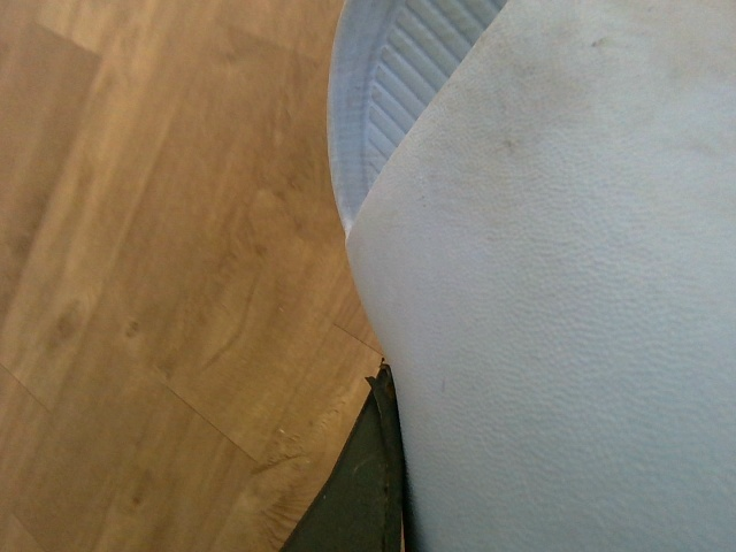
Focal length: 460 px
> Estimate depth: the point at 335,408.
0.353 m, roughly.
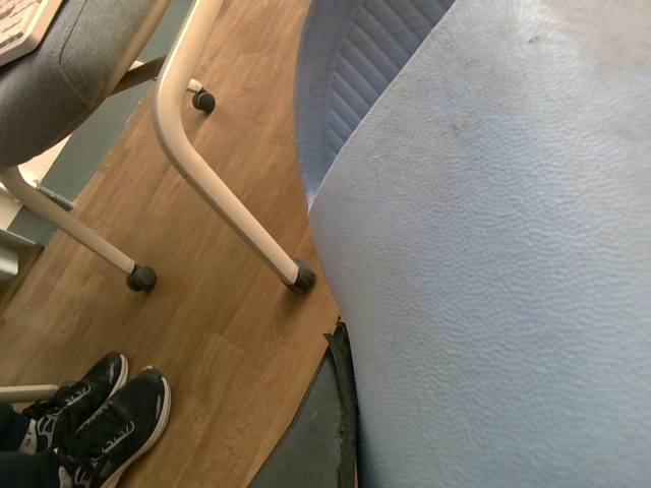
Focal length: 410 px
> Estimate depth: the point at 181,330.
0.784 m, roughly.
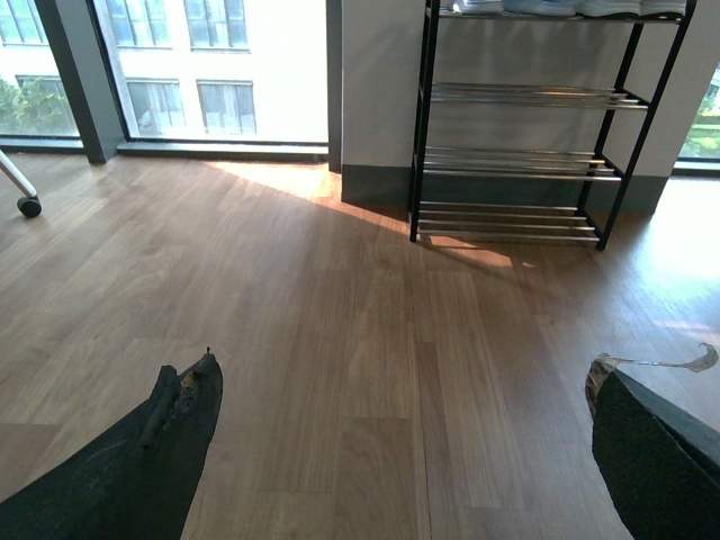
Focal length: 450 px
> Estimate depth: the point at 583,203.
1.264 m, roughly.
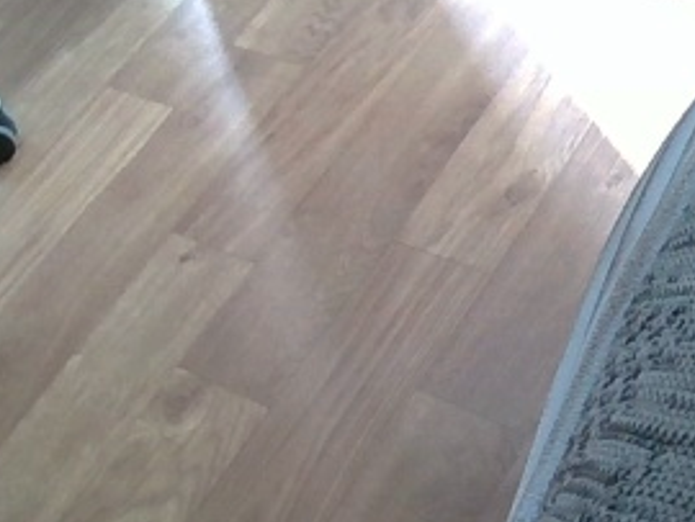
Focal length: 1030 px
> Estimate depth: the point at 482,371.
0.805 m, roughly.
